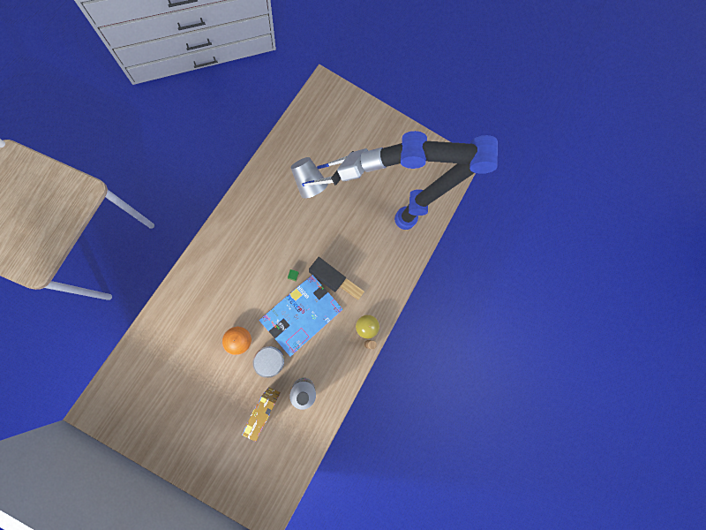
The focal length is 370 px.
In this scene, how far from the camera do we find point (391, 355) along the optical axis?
1.805 m

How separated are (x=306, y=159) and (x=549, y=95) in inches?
78.09

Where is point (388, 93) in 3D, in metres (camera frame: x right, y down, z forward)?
(0.203, -0.973, 2.089)

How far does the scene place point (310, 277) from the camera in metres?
1.112

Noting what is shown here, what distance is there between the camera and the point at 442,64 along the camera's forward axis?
2.170 meters

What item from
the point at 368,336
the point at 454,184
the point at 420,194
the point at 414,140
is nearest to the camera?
the point at 414,140

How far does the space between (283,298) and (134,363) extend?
17.37 inches

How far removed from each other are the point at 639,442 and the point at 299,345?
1.914 m

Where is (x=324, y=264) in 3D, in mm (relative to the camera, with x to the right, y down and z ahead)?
(-84, -1, 1076)

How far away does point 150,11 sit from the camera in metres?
1.577

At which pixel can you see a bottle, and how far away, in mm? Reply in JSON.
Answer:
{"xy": [303, 393], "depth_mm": 900}

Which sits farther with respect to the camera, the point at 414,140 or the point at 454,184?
the point at 454,184

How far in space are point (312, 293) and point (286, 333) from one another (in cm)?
13.9

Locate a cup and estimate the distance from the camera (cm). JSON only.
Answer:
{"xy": [306, 175], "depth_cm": 90.7}

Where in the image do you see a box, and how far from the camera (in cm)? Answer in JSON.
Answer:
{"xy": [326, 274], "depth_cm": 107.2}

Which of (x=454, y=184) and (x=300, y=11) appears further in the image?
(x=300, y=11)

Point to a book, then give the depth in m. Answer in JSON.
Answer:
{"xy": [301, 315], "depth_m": 1.087}

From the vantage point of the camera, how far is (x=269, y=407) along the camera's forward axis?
873mm

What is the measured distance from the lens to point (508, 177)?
6.808 feet

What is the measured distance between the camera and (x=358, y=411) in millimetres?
1737

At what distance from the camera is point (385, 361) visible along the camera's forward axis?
1796mm
